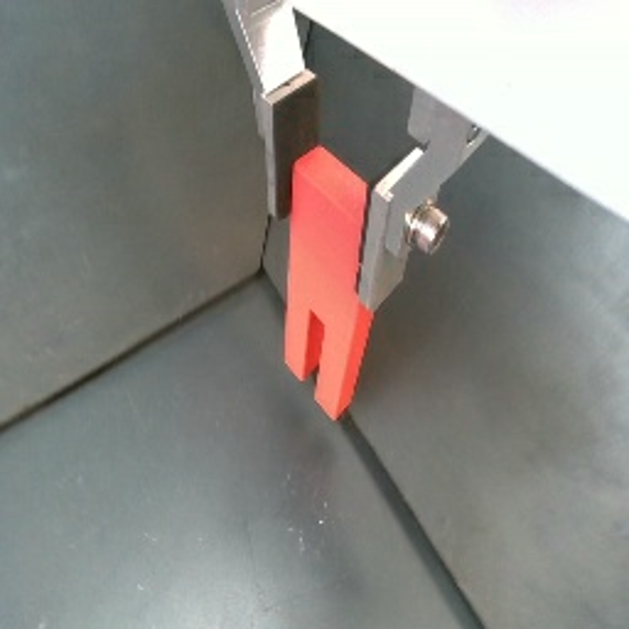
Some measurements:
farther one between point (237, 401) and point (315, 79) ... point (237, 401)
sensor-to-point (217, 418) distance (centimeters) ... 23.5
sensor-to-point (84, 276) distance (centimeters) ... 22.8
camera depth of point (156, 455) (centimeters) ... 22.2
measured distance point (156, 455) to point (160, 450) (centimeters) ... 0.3
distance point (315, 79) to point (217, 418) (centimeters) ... 15.8
